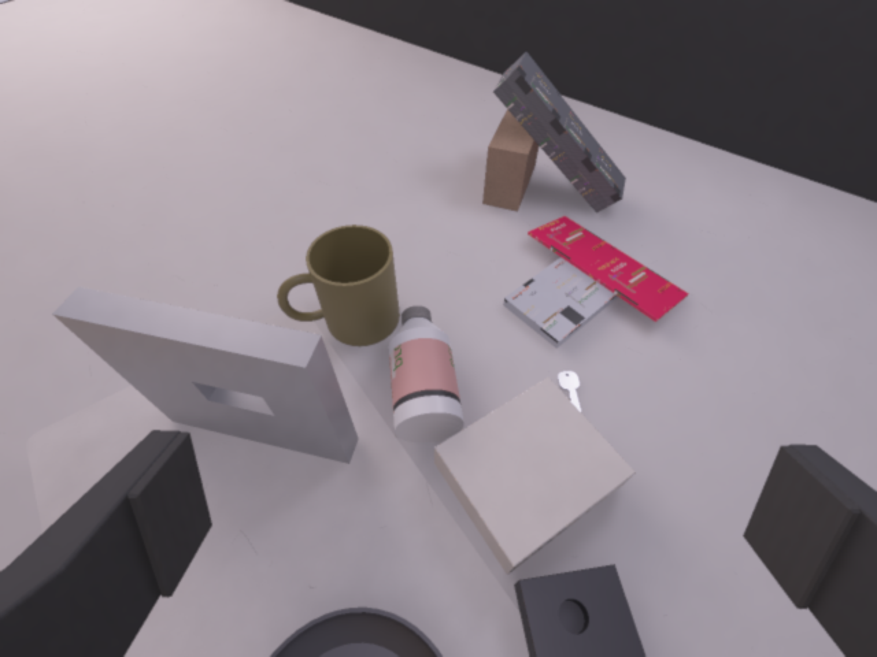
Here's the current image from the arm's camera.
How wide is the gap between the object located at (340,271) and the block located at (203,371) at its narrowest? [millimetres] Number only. 89
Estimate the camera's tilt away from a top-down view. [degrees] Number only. 36
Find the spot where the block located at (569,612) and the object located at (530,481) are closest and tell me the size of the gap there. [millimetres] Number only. 8
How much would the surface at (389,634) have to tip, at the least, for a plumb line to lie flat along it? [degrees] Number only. 58
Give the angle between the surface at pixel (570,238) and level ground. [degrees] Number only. 12
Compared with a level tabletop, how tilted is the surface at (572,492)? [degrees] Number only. 0
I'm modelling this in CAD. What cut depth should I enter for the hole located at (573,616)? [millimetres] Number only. 13
